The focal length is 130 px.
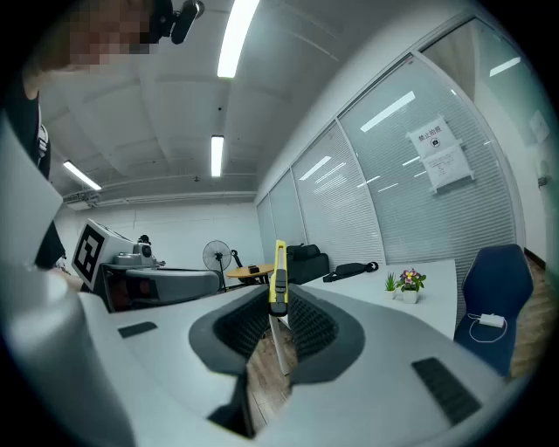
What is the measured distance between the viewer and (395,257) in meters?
0.88

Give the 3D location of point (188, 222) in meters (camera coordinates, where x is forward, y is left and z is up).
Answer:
(3.326, 2.600, -0.005)

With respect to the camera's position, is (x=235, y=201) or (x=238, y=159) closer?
(x=238, y=159)

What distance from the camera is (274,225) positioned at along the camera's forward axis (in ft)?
9.67

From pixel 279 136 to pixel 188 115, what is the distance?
1887 mm

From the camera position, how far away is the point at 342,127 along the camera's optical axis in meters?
1.17

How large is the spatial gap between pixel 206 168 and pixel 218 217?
1517mm

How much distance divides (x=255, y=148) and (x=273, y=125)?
2.664ft

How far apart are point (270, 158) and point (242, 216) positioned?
1.92 meters

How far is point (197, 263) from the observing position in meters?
3.17

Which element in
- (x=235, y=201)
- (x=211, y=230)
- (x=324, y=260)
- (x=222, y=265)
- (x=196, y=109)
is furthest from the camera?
(x=235, y=201)

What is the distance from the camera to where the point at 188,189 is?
10.974ft

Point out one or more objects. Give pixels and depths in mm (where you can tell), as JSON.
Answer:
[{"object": "table", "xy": [429, 279]}, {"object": "knife", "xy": [279, 275], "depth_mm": 120}]

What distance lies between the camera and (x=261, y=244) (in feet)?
12.79

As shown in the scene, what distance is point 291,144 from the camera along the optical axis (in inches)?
80.85

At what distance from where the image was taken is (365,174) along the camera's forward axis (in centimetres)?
106.4

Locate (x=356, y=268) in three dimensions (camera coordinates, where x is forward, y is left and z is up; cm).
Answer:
(100.6, -66.2, -39.9)

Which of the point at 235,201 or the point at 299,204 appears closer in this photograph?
the point at 299,204
